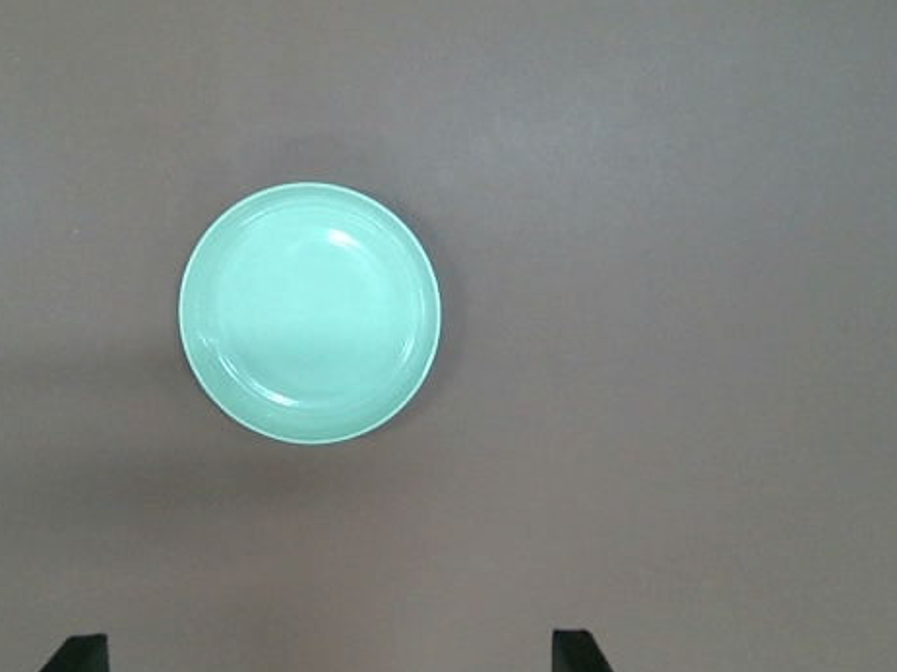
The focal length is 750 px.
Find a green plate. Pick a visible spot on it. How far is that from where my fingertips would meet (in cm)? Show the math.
Where the fingertips would meet: pixel (330, 645), depth ≈ 16.4 cm
Green plate: pixel (312, 312), depth ≈ 58.8 cm
Ahead = object depth - fingertip depth = 58.8 - 16.4 = 42.4 cm
Right of the fingertips ≈ -4.2 cm
Down from the fingertips ≈ -10.7 cm
Total distance = √(ahead² + right² + down²) = √(42.4² + (-4.2)² + (-10.7)²) = 43.9 cm
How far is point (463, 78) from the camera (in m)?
0.557
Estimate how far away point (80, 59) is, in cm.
56.1
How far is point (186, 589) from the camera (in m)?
0.639
